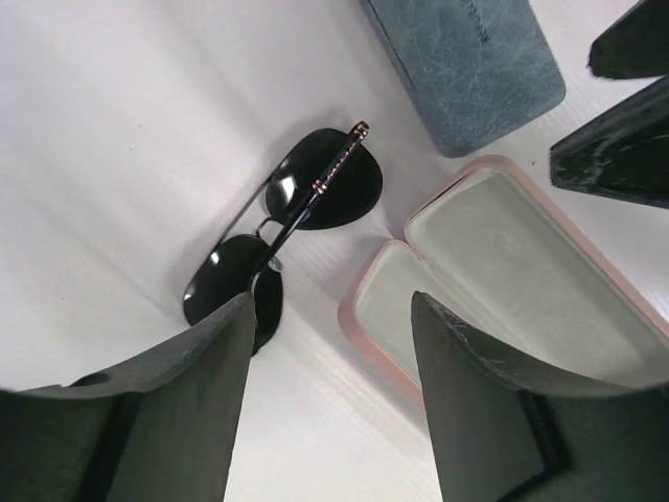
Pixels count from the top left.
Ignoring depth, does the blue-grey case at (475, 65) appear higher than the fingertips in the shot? Yes
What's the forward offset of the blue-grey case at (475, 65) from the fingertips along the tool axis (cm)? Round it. 12 centimeters
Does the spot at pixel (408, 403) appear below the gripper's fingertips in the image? Yes
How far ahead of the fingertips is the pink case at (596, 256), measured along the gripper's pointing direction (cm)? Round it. 4 centimeters
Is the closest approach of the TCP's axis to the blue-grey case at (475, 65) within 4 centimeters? No
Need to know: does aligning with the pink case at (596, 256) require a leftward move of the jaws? No
